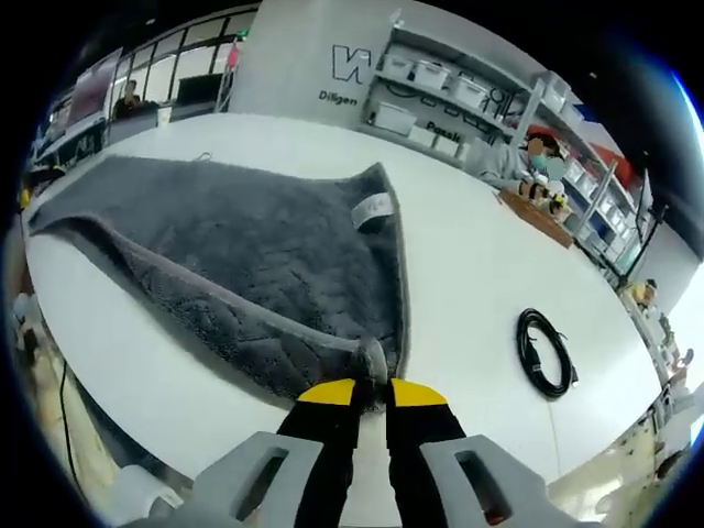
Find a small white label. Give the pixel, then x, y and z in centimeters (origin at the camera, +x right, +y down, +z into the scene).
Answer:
(372, 209), at (1.0, -6.9, 24.8)

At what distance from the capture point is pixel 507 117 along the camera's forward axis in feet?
6.322

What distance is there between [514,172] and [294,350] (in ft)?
4.848

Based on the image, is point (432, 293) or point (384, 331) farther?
point (432, 293)

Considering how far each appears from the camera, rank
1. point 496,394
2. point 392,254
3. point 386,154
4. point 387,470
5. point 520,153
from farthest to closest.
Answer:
point 520,153 > point 386,154 > point 392,254 > point 496,394 > point 387,470

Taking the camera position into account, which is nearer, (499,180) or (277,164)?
(277,164)

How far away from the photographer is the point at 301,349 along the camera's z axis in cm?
11.0

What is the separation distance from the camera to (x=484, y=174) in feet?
3.764

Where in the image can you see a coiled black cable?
(547, 350)

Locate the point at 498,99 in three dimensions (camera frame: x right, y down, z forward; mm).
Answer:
(1616, -2061, 1838)

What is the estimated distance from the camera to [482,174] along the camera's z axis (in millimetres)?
1162

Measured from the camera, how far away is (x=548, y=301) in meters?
0.282

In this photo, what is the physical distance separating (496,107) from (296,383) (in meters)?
3.159

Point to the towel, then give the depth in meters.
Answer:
(230,249), 0.169 meters

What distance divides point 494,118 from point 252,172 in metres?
2.860

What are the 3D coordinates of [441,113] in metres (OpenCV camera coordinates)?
(0.900, -1.822, 2.112)

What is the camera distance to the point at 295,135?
23.17 inches

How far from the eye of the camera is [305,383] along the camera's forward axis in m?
0.109

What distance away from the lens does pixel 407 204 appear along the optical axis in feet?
1.209

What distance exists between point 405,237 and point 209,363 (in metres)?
0.242
